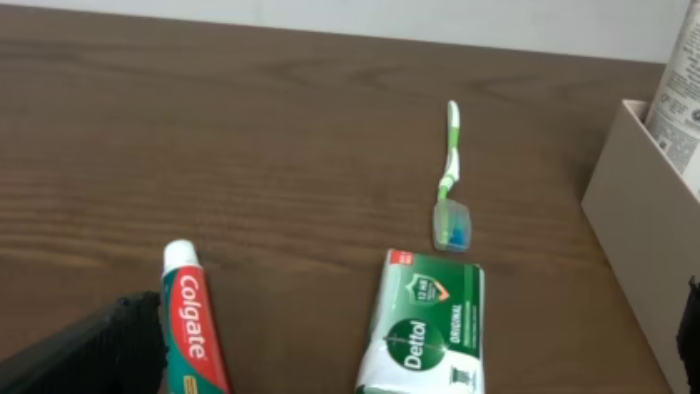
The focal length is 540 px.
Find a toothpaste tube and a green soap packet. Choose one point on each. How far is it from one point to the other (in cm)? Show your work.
Toothpaste tube: at (197, 379), depth ≈ 23.5 cm
Green soap packet: at (420, 383), depth ≈ 23.7 cm
Gap in the image plane ≈ 9.7 cm
Depth gap = 23.7 − 23.5 = 0.2 cm
Total distance = √(gap in the image plane² + depth gap²) = √(9.7² + 0.2²) = 9.7 cm
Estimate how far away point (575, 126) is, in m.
0.510
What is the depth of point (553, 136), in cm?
48.9
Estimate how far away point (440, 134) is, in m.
0.464
